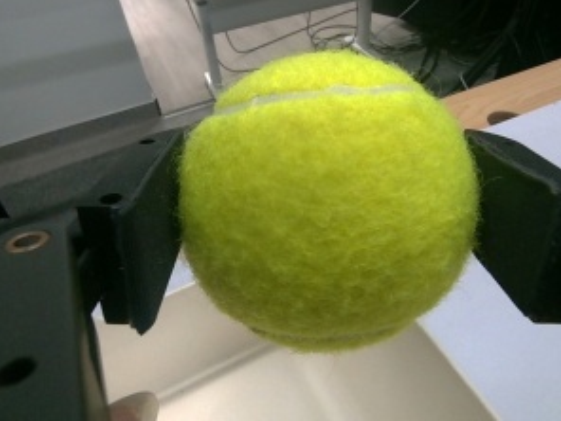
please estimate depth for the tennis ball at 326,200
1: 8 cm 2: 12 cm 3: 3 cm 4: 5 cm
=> 1
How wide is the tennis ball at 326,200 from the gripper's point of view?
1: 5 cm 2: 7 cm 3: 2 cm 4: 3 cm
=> 2
